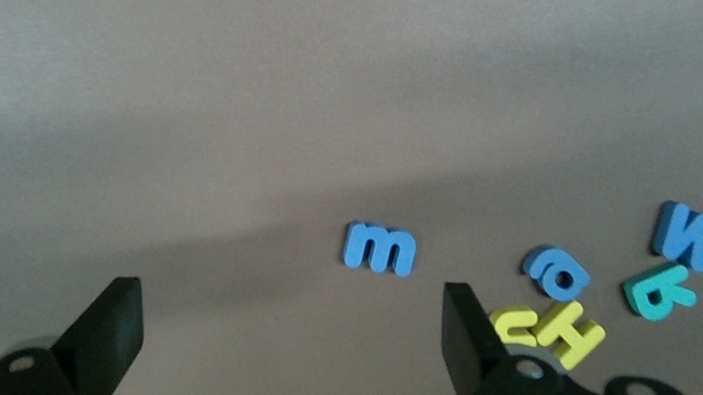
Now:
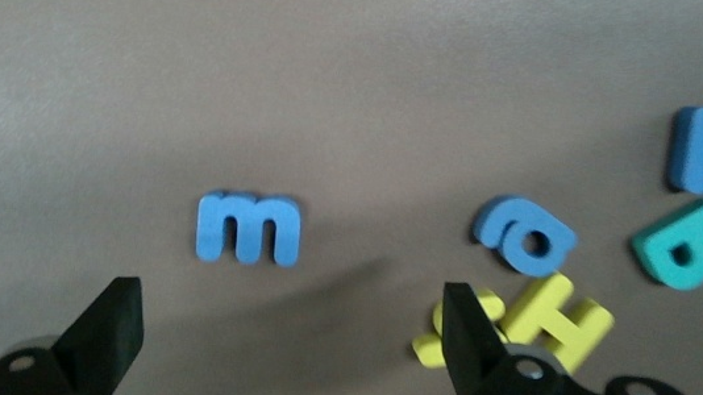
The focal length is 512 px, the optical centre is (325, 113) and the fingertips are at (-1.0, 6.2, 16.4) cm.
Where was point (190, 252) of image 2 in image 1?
[339, 260]
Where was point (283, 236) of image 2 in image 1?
[403, 256]
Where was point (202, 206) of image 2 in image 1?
[353, 230]
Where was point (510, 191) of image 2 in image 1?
[550, 243]
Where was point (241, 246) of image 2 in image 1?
[375, 260]
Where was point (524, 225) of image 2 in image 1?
[558, 267]
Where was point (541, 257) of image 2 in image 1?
[566, 288]
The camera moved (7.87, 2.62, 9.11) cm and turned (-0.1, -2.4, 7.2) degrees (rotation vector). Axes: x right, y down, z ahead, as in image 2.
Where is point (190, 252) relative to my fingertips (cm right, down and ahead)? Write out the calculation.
Same point in image 1: (339, 260)
Lens distortion: small
With the camera's turn undone = (339, 260) rotated by (0.1, 2.4, -7.2) degrees = (379, 255)
Shift in x = 379 − 190 = 189 px
Pixels from centre = 379 − 325 = 54 px
Depth = (focal length × move right − pixels from centre × move ahead) ÷ shift = (512 × 7.87 − 54 × 9.11) ÷ 189 = (4029.44 − 491.94) ÷ 189 = 3537.5 ÷ 189 = 18.7 cm
Right of the camera = (x − centre x) × depth ÷ focal length = (190 − 325) × 18.7 ÷ 512 = -4.9 cm
Down from the camera = (y − centre y) × depth ÷ focal length = (252 − 113) × 18.7 ÷ 512 = 5.1 cm
Offset = (right, down, depth) − fingertips = (-4.9, 5.1, 18.7) − (-1.0, 6.2, 16.4) = (-3.9, -1.1, 2.3) cm
Between the fingers? no
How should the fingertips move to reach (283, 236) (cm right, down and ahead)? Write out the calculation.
Same point in image 1: (403, 256)
Lens distortion: small
With the camera's turn undone = (403, 256) rotated by (0.1, 2.4, -7.2) degrees = (442, 244)
Shift in x = 442 − 283 = 159 px
Pixels from centre = 442 − 325 = 117 px
Depth = (focal length × move right − pixels from centre × move ahead) ÷ shift = (512 × 7.87 − 117 × 9.11) ÷ 159 = (4029.44 − 1065.87) ÷ 159 = 2963.57 ÷ 159 = 18.6 cm
Right of the camera = (x − centre x) × depth ÷ focal length = (283 − 325) × 18.6 ÷ 512 = -1.5 cm
Down from the camera = (y − centre y) × depth ÷ focal length = (236 − 113) × 18.6 ÷ 512 = 4.5 cm
Offset = (right, down, depth) − fingertips = (-1.5, 4.5, 18.6) − (-1.0, 6.2, 16.4) = (-0.5, -1.7, 2.2) cm
Between the fingers? no
